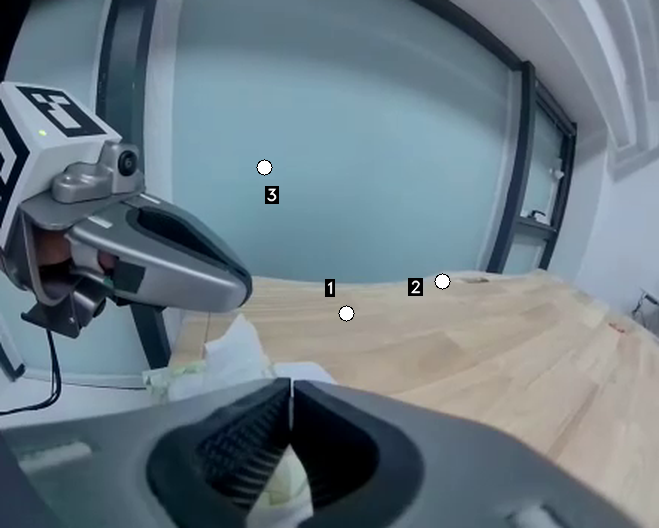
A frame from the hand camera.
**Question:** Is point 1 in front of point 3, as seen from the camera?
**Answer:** Yes

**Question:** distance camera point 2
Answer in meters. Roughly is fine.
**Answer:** 0.56 m

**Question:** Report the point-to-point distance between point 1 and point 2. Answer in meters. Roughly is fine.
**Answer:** 0.33 m

